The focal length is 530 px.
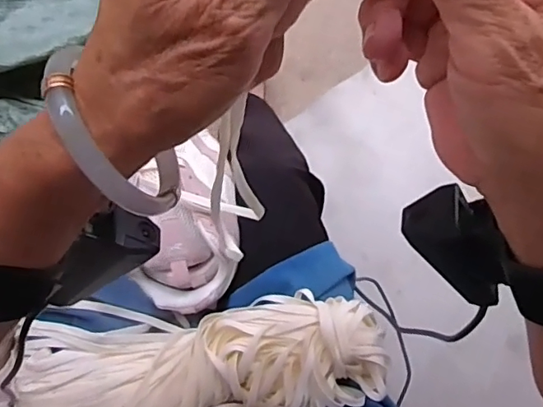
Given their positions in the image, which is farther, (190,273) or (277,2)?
(190,273)

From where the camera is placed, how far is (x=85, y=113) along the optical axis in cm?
16.9

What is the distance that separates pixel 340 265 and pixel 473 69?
0.414 metres

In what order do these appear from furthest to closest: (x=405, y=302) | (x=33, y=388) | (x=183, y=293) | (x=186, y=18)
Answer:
(x=405, y=302)
(x=183, y=293)
(x=33, y=388)
(x=186, y=18)

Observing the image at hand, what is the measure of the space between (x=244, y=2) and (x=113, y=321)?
0.435m

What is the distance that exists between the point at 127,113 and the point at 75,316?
0.396m

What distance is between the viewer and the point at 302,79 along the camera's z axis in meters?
1.062

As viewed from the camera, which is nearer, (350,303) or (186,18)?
(186,18)

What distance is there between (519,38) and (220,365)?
16.04 inches

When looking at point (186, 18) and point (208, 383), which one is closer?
point (186, 18)

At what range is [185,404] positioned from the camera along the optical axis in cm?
49.3

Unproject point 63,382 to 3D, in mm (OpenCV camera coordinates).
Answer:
(-196, 169, 485)

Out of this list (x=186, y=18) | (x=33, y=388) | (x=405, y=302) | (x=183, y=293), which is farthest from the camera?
(x=405, y=302)

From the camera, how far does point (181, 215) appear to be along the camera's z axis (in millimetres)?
527

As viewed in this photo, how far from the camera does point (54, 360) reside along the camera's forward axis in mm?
493

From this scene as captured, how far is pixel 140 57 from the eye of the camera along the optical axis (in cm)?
15.8

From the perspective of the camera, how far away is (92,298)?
51.1cm

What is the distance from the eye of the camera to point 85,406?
0.478 metres

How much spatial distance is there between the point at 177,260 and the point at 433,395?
1.947 ft

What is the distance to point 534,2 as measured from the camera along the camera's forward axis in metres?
0.175

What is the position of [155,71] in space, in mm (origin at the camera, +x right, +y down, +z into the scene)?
(-34, -39, 158)

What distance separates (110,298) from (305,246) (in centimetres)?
20.6

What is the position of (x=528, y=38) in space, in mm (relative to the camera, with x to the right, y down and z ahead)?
(78, -50, 166)
